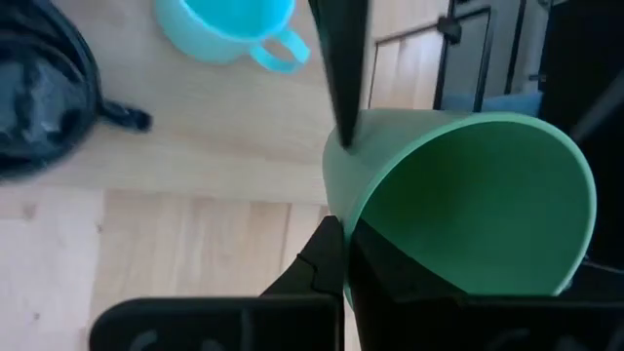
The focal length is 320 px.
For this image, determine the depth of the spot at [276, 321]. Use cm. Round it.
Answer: 4 centimetres
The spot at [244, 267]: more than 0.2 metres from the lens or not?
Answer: yes
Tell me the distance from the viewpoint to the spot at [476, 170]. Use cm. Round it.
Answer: 14 centimetres
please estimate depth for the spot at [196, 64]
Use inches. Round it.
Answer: 11 inches
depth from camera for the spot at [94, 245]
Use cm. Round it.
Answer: 28 centimetres
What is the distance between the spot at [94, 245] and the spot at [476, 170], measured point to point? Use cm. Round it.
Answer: 31 centimetres
